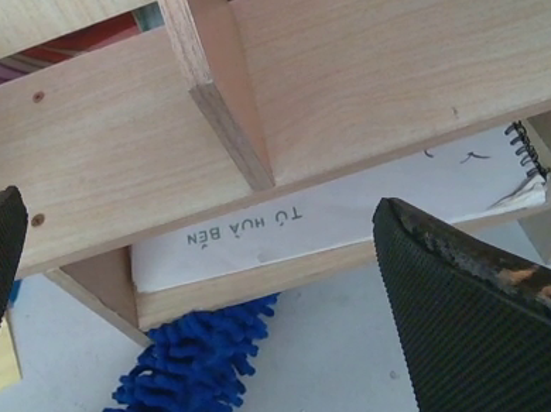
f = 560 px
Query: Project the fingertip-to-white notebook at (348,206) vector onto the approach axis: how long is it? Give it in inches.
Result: 5.1
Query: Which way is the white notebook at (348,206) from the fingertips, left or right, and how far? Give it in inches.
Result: 3.9 right
